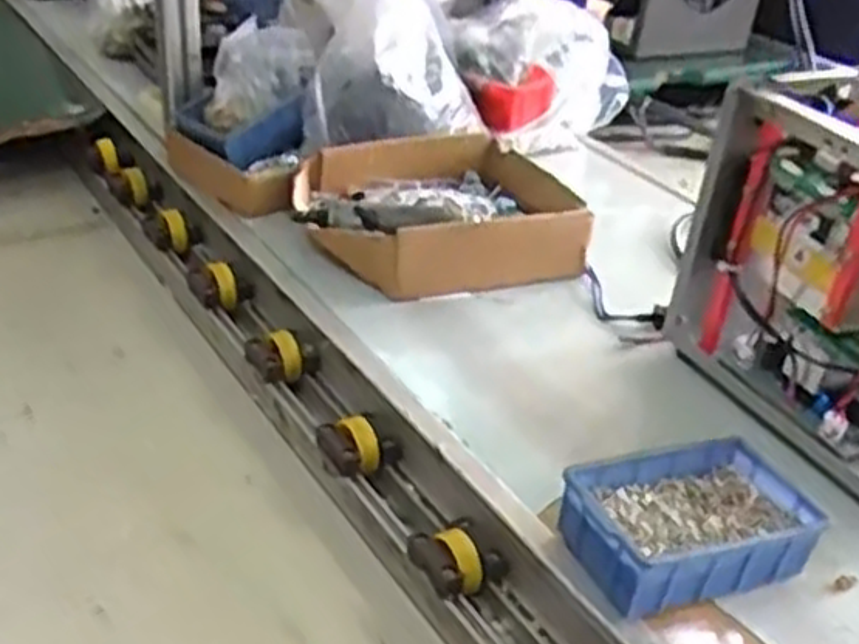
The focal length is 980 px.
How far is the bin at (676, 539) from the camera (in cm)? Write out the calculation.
Edge pixels: (568, 551), (816, 505)
Actual span ≈ 16.4 cm
Apparent span = √((816 − 568)² + (551 − 505)²) = 252 px
Distance from the camera = focal length × actual span ÷ apparent span = 980 × 16.4 ÷ 252 = 63.8 cm
